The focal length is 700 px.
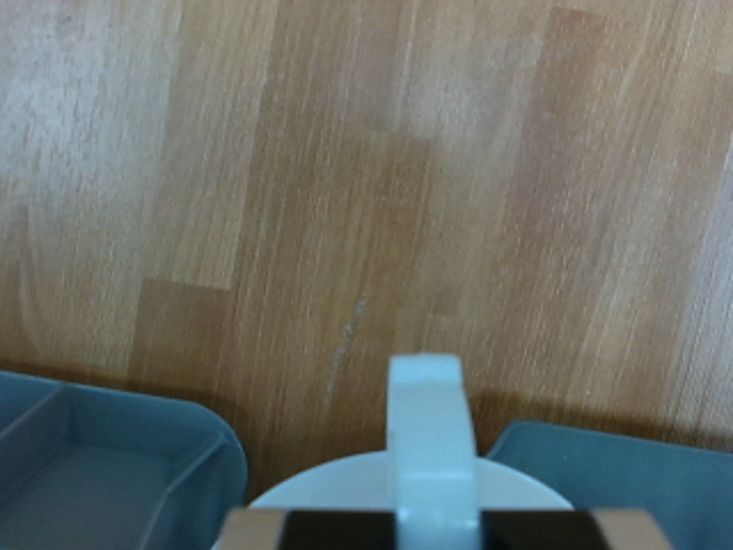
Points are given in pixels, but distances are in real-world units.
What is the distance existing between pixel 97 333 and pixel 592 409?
0.537ft

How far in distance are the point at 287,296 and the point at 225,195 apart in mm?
37

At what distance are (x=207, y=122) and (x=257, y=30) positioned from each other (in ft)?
0.10

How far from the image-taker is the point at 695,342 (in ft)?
0.77

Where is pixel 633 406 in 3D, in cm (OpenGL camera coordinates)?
(8.6, -4.5, -23.7)

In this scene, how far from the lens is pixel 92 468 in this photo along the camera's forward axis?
0.20 meters

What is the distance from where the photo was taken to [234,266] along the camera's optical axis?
22.3 cm

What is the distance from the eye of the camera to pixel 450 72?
217 mm

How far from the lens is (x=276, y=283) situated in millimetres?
225

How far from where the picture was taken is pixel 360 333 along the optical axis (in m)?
0.23

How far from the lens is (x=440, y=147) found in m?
0.22

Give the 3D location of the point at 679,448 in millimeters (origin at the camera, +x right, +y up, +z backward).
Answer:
(93, -54, -217)

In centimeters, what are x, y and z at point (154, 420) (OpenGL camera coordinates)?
(-6.9, -4.5, -21.6)

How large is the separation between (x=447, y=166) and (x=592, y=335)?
7.4 centimetres

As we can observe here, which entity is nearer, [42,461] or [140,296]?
[42,461]

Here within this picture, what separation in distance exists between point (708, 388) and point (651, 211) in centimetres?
6.4

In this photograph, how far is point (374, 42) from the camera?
0.21m

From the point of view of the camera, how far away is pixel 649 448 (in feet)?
0.71

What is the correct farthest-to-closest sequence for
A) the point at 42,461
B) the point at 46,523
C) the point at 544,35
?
the point at 544,35 → the point at 42,461 → the point at 46,523

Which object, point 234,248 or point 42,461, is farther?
point 234,248

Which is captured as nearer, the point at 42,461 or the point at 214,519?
the point at 42,461

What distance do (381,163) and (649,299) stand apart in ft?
0.32

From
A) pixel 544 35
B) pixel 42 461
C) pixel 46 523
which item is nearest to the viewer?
pixel 46 523
